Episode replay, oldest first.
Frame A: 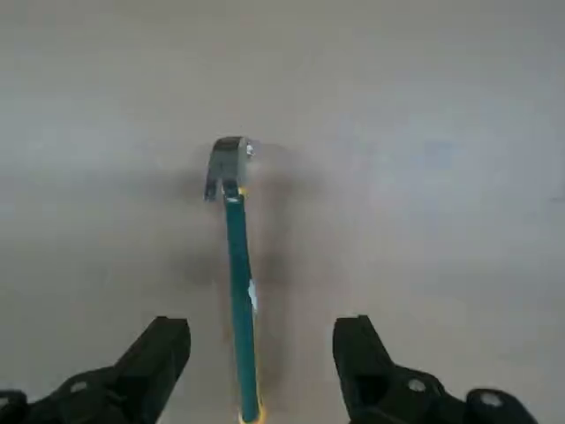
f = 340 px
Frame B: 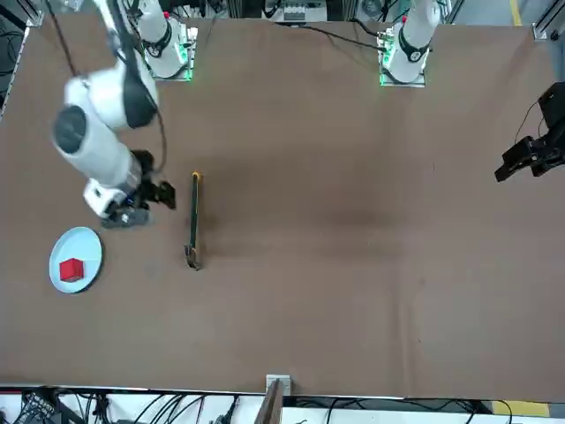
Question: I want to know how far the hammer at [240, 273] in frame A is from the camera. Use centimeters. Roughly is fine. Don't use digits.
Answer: Thirty centimetres

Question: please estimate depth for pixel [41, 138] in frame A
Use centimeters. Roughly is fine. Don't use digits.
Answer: Thirty-three centimetres

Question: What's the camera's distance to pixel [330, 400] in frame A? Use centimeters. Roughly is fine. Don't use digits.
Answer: Thirty-five centimetres

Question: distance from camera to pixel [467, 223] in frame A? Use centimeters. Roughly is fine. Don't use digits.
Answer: Thirty-two centimetres

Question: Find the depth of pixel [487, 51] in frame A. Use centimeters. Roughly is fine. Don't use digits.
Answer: Thirty centimetres

